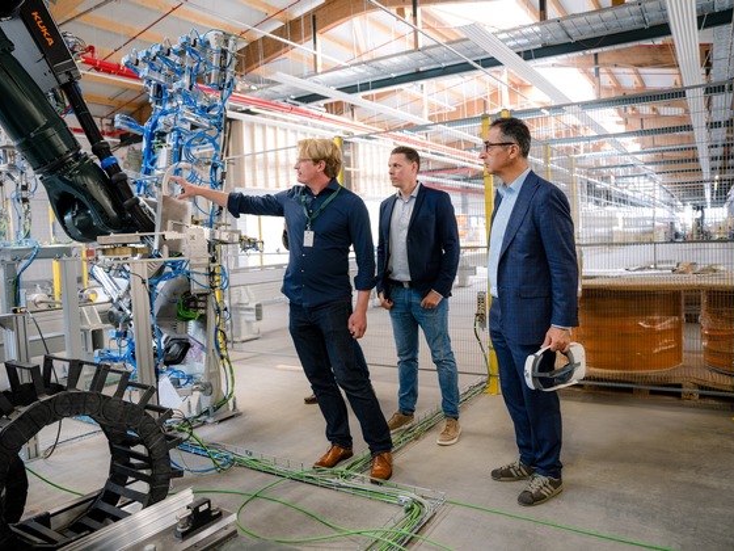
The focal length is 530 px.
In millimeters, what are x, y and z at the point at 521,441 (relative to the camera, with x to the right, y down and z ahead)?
(760, 819, 2610)

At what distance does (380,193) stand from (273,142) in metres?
4.54

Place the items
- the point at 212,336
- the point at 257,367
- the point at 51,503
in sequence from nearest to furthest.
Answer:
the point at 51,503 < the point at 212,336 < the point at 257,367

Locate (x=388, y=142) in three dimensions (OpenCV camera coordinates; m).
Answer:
(0.39, -2.40, 9.49)

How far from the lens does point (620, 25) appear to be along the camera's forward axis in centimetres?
564

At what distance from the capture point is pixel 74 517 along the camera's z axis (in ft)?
6.58

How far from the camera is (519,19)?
726cm

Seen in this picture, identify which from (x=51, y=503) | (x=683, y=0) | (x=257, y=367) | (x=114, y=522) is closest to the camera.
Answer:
(x=114, y=522)

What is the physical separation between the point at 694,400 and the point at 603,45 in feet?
14.1

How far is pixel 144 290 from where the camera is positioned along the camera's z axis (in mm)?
2667

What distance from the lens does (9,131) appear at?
7.54 ft

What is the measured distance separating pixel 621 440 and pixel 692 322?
422 centimetres

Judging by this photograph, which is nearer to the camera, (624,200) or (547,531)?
(547,531)

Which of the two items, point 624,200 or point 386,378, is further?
point 386,378

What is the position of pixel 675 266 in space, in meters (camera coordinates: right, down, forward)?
(2.65, -0.07, 4.55)

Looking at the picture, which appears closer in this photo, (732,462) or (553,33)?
(732,462)

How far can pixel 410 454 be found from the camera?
2.94 metres

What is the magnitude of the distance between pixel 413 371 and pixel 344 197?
1.34 meters

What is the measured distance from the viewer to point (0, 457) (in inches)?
61.5

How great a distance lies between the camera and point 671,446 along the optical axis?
2948 mm

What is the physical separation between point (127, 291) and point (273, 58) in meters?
5.69

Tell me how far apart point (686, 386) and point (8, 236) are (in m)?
6.54

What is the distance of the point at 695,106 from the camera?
6.87 m
